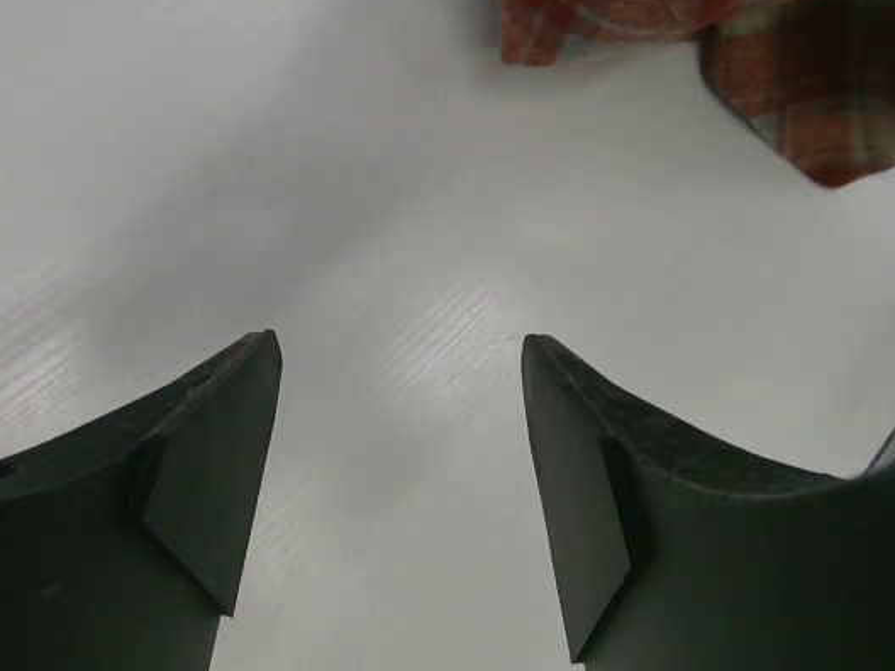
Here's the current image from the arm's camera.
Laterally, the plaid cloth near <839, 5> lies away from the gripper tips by 22.1 cm right.
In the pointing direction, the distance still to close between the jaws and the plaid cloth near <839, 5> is 22.9 cm.
